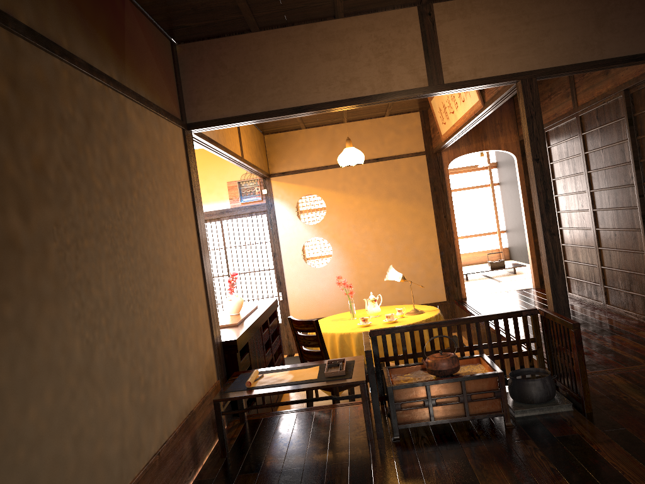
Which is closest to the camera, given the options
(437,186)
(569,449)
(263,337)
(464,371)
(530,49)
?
(569,449)

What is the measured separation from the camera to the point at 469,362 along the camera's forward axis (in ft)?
11.3

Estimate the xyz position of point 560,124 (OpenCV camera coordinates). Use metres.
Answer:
(2.59, -1.10, 6.06)

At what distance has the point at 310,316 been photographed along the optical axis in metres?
7.67

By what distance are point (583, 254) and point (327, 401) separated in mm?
3148

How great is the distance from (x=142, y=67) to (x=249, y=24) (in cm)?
87

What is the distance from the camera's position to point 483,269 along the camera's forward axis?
9627mm

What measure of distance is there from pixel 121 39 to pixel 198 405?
2.03 meters

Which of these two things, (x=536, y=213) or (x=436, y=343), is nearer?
(x=536, y=213)

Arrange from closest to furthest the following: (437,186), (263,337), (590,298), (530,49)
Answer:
(530,49) < (263,337) < (590,298) < (437,186)

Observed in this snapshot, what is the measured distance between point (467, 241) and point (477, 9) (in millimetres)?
12694

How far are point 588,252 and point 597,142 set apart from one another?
48.1 inches

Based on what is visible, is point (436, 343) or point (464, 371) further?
point (436, 343)

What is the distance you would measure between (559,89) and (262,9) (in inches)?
152

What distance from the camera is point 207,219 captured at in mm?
7781

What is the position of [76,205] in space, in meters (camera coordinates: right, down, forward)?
(-0.93, -0.08, 2.12)

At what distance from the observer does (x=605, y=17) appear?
3.66 meters

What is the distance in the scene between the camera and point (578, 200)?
5.93m

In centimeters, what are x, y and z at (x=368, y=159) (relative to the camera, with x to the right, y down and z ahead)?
(63, -91, 762)

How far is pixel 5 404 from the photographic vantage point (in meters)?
1.55

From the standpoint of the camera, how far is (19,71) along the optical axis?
186cm

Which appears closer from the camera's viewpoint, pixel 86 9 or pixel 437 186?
pixel 86 9

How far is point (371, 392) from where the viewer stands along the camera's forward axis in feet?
10.3
